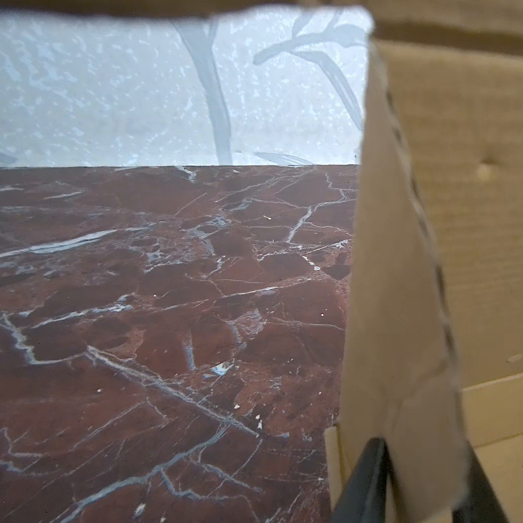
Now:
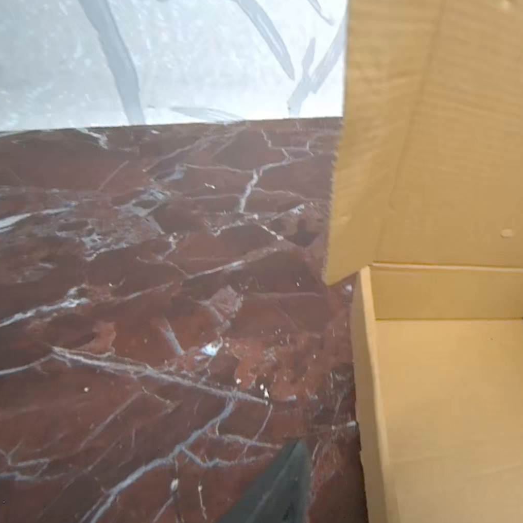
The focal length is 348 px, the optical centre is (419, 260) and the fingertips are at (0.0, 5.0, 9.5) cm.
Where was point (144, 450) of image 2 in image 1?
[125, 464]
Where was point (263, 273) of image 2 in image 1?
[292, 300]
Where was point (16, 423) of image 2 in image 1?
[30, 412]
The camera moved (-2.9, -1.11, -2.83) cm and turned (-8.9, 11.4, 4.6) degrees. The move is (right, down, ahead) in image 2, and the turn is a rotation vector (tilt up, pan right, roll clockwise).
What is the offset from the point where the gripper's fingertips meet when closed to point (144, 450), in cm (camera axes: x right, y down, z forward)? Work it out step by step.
Same point in image 1: (125, 464)
Lens distortion: small
Corrected for the turn = (125, 464) rotated by (8.9, -11.4, -4.6) degrees = (37, 457)
Shift in x = 37 - 144 = -107 px
Pixels from centre = 37 - 419 = -382 px
Depth = (focal length · move right - pixels from centre · move ahead) / shift = (348 · (-2.9) - (-382) · (-2.83)) / (-107) = (-1009.2 - 1081.06) / (-107) = -2090.26 / (-107) = 19.5 cm
Right of the camera ≈ -15.5 cm
Down from the camera ≈ 10.0 cm
From the fingertips = (right, down, depth) - fingertips = (-15.5, 10.0, 19.5) - (0.0, 5.0, 9.5) = (-15.5, 5.0, 10.0) cm
Between the fingers? no
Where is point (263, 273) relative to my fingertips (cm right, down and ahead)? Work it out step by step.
Same point in image 1: (292, 300)
Lens distortion: small
Corrected for the turn = (292, 300) rotated by (8.9, -11.4, -4.6) degrees = (210, 261)
Shift in x = 210 - 263 = -53 px
Pixels from centre = 210 - 419 = -209 px
Depth = (focal length · move right - pixels from centre · move ahead) / shift = (348 · (-2.9) - (-209) · (-2.83)) / (-53) = (-1009.2 - 591.47) / (-53) = -1600.67 / (-53) = 30.2 cm
Right of the camera = (x - centre x) · depth / focal length = (263 - 419) · 30.2 / 348 = -13.5 cm
Down from the camera = (y - centre y) · depth / focal length = (273 - 260) · 30.2 / 348 = 1.1 cm
From the fingertips = (right, down, depth) - fingertips = (-13.5, 1.1, 30.2) - (0.0, 5.0, 9.5) = (-13.5, -3.9, 20.7) cm
Between the fingers? no
